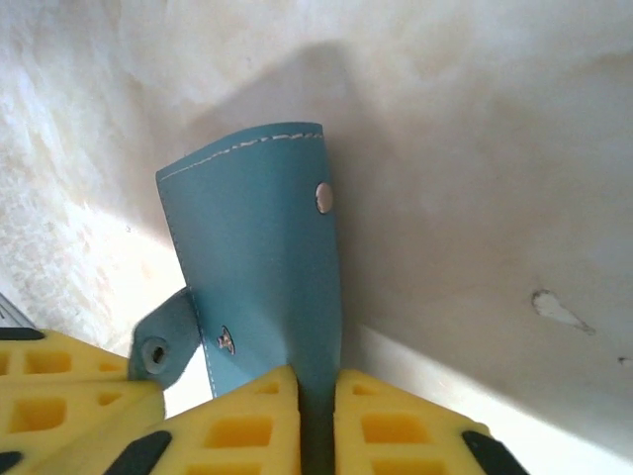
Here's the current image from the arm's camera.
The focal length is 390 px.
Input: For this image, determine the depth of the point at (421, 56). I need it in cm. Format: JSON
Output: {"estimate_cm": 7.6}
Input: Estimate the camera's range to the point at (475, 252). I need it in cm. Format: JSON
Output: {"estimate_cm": 8.3}
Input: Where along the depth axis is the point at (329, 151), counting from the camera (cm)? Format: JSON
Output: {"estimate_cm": 9.8}
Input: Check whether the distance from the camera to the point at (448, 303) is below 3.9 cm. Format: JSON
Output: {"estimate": false}
